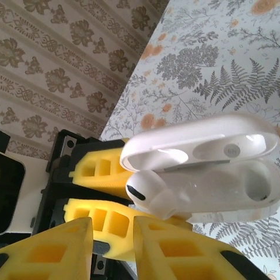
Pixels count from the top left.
### Am I to the right of the open charging case at (225, 175), meaning I should slide left?
no

### Homework: in the wrist camera image, how far above or below the gripper axis is the open charging case at (225, 175)? Use centimetres. A rough figure will do.
2 centimeters up relative to the gripper axis.

